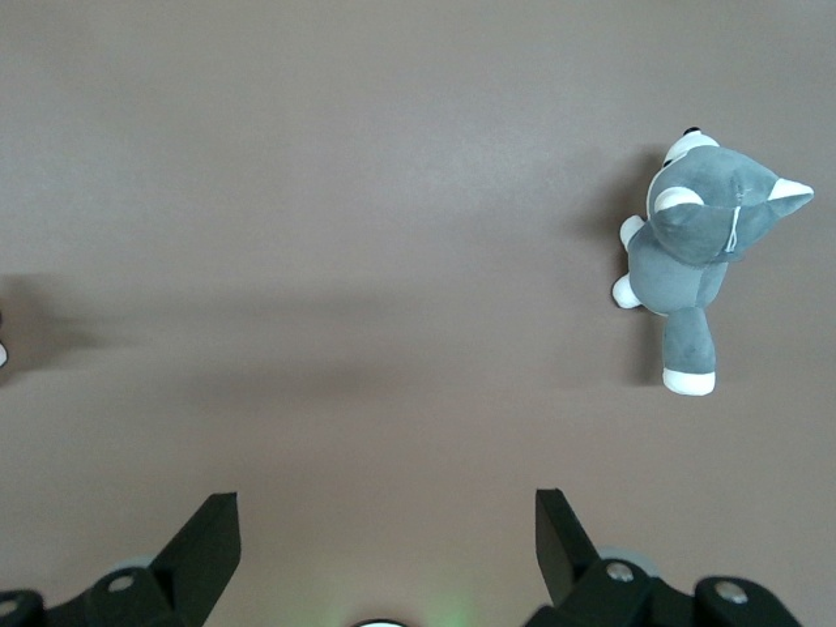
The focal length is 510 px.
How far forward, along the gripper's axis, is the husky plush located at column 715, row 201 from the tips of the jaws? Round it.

0.31m

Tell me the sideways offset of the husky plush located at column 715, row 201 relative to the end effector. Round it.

Right 0.28m

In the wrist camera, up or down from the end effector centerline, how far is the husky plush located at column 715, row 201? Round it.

Up 0.13m

